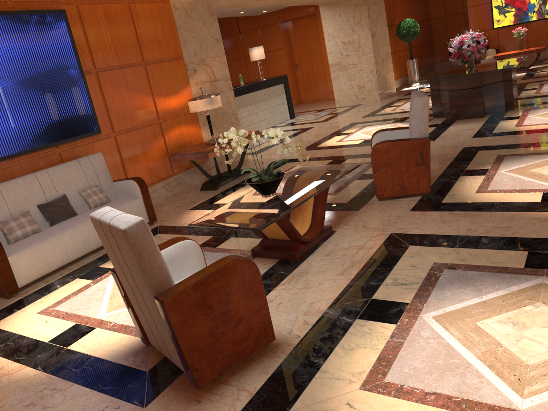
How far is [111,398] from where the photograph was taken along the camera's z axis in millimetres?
2545

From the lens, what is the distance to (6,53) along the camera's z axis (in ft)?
16.0

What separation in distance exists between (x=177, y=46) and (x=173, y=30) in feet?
0.76

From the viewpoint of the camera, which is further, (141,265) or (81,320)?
(81,320)

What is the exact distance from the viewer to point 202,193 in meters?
6.59

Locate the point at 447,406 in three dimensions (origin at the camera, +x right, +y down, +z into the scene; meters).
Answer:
(0.74, 0.94, 2.02)

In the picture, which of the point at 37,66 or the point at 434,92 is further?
the point at 434,92

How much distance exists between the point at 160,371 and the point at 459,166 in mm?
4045

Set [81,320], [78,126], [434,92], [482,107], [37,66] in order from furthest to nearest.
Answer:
[434,92]
[482,107]
[78,126]
[37,66]
[81,320]

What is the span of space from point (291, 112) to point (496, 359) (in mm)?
10625

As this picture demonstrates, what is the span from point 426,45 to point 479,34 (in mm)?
9937

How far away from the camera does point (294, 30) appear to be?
49.6 ft

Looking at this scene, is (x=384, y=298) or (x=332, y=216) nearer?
(x=384, y=298)

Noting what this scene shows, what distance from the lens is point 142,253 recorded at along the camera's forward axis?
7.39ft

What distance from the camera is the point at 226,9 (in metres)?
11.3

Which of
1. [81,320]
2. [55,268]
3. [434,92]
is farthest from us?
[434,92]

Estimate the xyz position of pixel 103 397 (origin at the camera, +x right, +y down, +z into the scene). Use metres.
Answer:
(-0.92, 1.14, 2.57)

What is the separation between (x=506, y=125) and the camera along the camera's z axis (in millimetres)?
6843

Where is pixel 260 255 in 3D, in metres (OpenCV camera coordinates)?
(-0.11, 0.57, 3.97)

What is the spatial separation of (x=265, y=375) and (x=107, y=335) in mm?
1328

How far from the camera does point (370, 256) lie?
3.59m

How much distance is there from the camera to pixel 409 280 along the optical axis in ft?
10.2

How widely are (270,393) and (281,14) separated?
14.0m
